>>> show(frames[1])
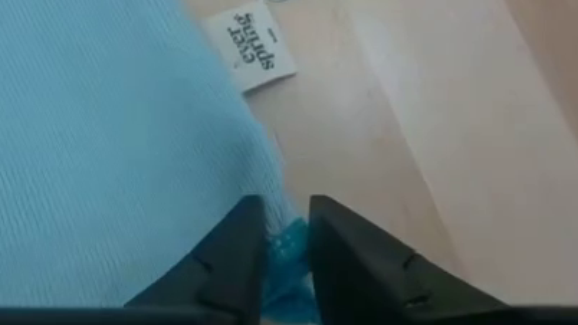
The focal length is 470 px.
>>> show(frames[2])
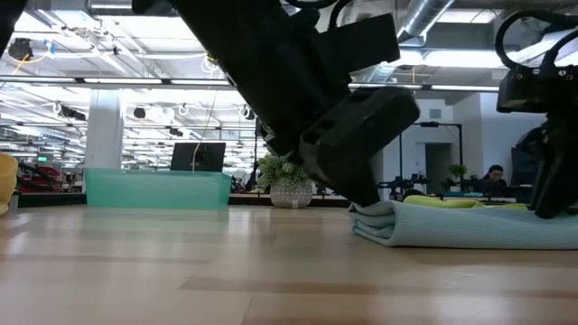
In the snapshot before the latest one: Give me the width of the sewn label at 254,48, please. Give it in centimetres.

1.7 cm

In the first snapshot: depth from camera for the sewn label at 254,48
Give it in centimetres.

13.3 cm

